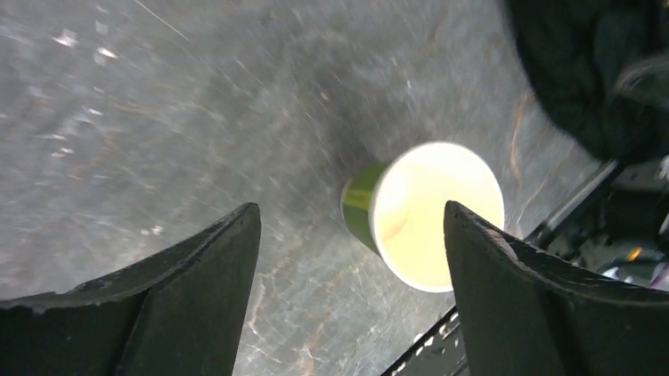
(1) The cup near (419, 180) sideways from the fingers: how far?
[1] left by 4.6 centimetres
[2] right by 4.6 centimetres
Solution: 2
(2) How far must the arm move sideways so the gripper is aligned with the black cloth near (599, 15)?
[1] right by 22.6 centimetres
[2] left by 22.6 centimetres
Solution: 1
